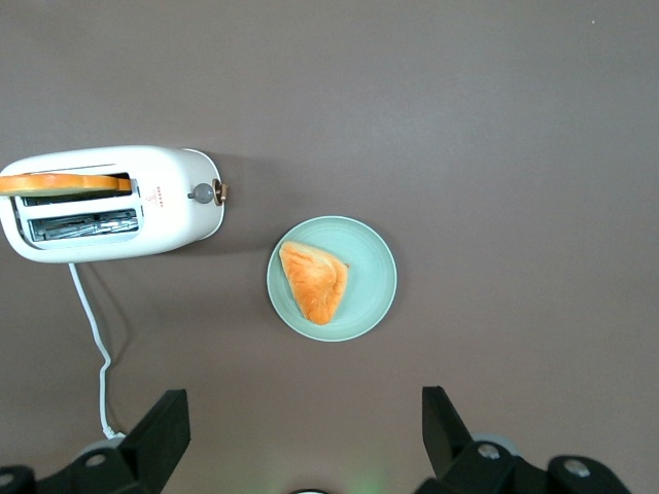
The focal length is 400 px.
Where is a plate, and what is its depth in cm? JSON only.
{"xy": [344, 237], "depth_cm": 61.2}
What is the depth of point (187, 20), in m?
0.567
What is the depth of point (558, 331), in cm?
64.5
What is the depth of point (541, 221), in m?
0.614
